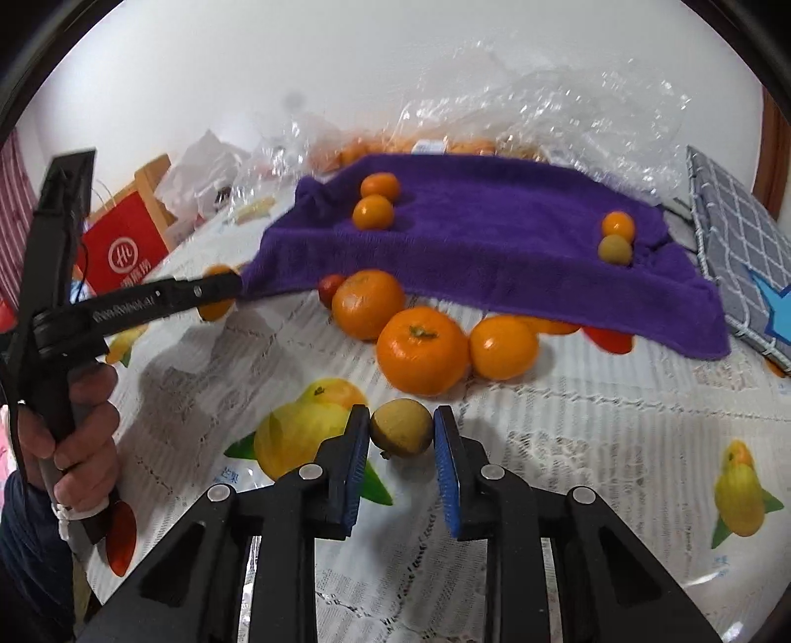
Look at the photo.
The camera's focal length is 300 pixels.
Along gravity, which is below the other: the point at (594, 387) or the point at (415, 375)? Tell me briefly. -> The point at (594, 387) is lower.
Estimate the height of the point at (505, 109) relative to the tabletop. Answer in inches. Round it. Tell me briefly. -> It's 4 in up.
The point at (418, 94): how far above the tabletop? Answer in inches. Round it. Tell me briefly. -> It's 4 in up.
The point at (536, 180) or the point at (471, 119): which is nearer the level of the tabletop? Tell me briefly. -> The point at (536, 180) is lower.
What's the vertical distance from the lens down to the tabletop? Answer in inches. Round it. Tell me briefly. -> It's 5 in up.
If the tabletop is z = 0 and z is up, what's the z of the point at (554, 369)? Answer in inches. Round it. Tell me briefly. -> Its height is 0 in.
